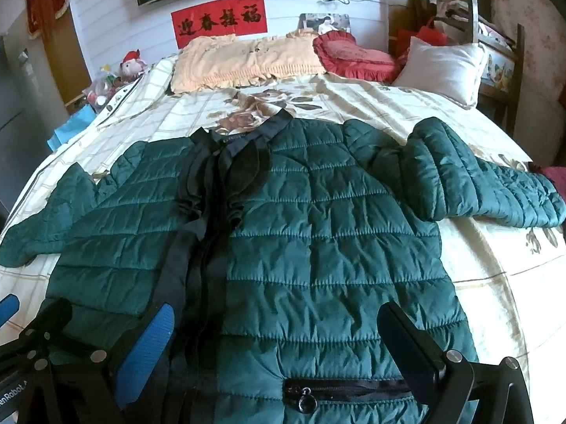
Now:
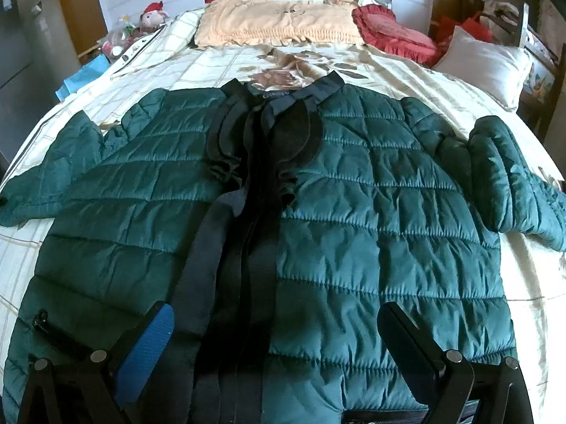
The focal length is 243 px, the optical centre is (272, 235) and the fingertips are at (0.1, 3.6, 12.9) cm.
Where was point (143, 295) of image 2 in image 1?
[133, 301]
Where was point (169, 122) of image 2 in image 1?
[149, 170]
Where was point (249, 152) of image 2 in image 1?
[208, 190]
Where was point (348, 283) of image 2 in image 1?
[282, 279]
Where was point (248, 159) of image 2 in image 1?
[206, 195]
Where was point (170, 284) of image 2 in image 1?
[151, 291]
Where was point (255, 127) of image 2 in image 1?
[215, 169]
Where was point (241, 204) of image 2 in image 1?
[203, 230]
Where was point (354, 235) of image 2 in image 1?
[287, 243]
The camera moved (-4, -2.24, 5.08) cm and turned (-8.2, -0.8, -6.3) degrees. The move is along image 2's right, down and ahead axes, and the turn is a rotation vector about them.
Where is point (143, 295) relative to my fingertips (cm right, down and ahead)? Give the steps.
In image 1: (133, 301)
Lens distortion: noticeable, but triangulation still works here
Corrected for the turn = (133, 301) rotated by (8.2, 0.8, 6.3) degrees = (136, 250)
Disparity in y = 250 - 295 = -45 px
Pixels from centre = 250 - 235 = 15 px
Depth = (focal length * move down - pixels from centre * move ahead) / disparity = (243 * (-2.24) - 15 * 5.08) / (-45) = (-544.32 - 76.2) / (-45) = -620.52 / (-45) = 13.8 cm
Right of the camera ≈ -8.3 cm
Down from the camera ≈ 3.9 cm
From the fingertips = (right, down, depth) - fingertips = (-8.3, 3.9, 13.8) - (0.1, 3.6, 12.9) = (-8.4, 0.3, 0.9) cm
Would the fingertips close on that exact spot? no
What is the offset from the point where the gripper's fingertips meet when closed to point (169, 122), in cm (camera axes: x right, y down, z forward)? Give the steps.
In image 1: (149, 170)
Lens distortion: too large to triangulate
Estimated depth ≈ 25.6 cm
Right of the camera ≈ -12.6 cm
Down from the camera ≈ -13.9 cm
From the fingertips = (right, down, depth) - fingertips = (-12.6, -13.9, 25.6) - (0.1, 3.6, 12.9) = (-12.7, -17.5, 12.7) cm
Would the fingertips close on that exact spot? no
